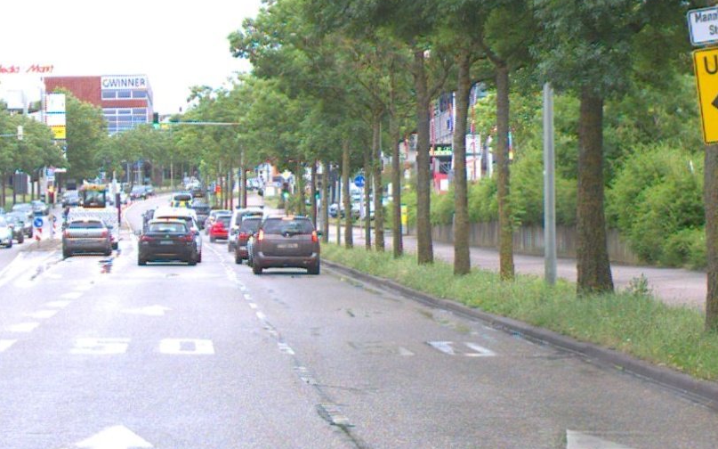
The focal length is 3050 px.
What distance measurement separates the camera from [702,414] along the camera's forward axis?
24.5 metres

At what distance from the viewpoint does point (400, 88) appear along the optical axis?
76.2 m

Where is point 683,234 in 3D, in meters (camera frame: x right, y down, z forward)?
(7.47, 0.24, 70.66)

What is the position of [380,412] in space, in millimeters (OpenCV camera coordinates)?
(172, 1480, 24200)

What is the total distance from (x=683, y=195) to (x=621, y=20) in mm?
34700

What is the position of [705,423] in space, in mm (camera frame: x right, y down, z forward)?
(2638, 1500, 23309)

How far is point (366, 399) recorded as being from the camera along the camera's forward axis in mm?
26083

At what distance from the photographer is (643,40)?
1477 inches

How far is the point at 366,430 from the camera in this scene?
2214 cm

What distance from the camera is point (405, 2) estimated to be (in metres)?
40.7

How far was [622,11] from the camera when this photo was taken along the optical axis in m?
37.3

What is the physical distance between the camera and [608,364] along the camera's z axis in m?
31.9

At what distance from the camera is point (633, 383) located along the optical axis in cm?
2863
